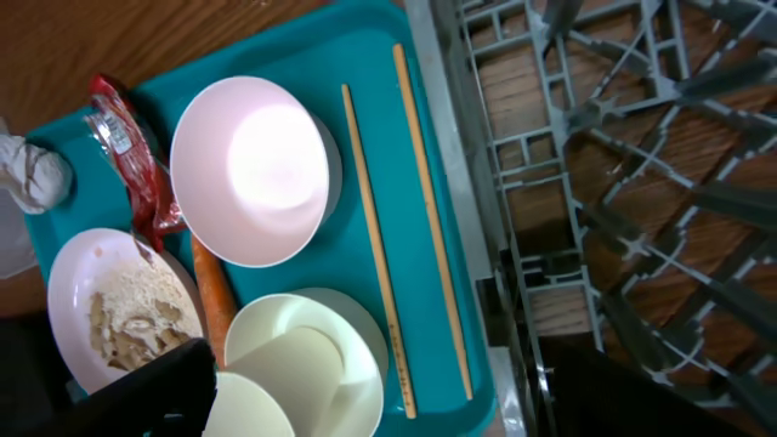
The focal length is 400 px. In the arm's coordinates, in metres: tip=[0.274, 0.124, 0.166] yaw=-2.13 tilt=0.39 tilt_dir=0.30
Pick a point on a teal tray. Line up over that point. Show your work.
Teal tray: pixel (322, 52)
Where the gripper would land: (463, 226)
Offset right in the picture: about -0.097 m
Offset up in the picture: about 0.112 m
Picture right, in the arm's axes = (cos(yaw), sin(yaw)) = (cos(-2.13), sin(-2.13)) = (-0.531, -0.848)
Picture up, in the arm's axes = (-sin(yaw), cos(yaw)) = (0.848, -0.531)
Move = offset right * picture right + offset up * picture up = -0.097 * (-0.531, -0.848) + 0.112 * (0.848, -0.531) = (0.146, 0.023) m
Goal = tip + move = (0.274, 0.124) + (0.146, 0.023) = (0.420, 0.147) m
Length of the move = sqrt(0.146^2 + 0.023^2) = 0.148 m
Already lined up (within 0.02 m)? 0.148 >= 0.02, so no
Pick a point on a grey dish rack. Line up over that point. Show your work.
Grey dish rack: pixel (678, 341)
Where the gripper would land: (463, 226)
Offset right in the picture: about 0.119 m
Offset up in the picture: about -0.052 m
Picture right, in the arm's axes = (cos(yaw), sin(yaw)) = (cos(-2.13), sin(-2.13)) = (-0.531, -0.848)
Picture up, in the arm's axes = (-sin(yaw), cos(yaw)) = (0.848, -0.531)
Move = offset right * picture right + offset up * picture up = 0.119 * (-0.531, -0.848) + (-0.052) * (0.848, -0.531) = (-0.107, -0.073) m
Goal = tip + move = (0.274, 0.124) + (-0.107, -0.073) = (0.167, 0.051) m
Length of the move = sqrt((-0.107)^2 + (-0.073)^2) = 0.130 m
Already lined up (within 0.02 m)? 0.130 >= 0.02, so no
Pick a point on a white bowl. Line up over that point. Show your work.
White bowl: pixel (255, 162)
Where the gripper would land: (463, 226)
Offset right in the picture: about -0.154 m
Offset up in the picture: about 0.038 m
Picture right, in the arm's axes = (cos(yaw), sin(yaw)) = (cos(-2.13), sin(-2.13)) = (-0.531, -0.848)
Picture up, in the arm's axes = (-sin(yaw), cos(yaw)) = (0.848, -0.531)
Move = offset right * picture right + offset up * picture up = -0.154 * (-0.531, -0.848) + 0.038 * (0.848, -0.531) = (0.114, 0.110) m
Goal = tip + move = (0.274, 0.124) + (0.114, 0.110) = (0.388, 0.234) m
Length of the move = sqrt(0.114^2 + 0.110^2) = 0.158 m
Already lined up (within 0.02 m)? 0.158 >= 0.02, so no
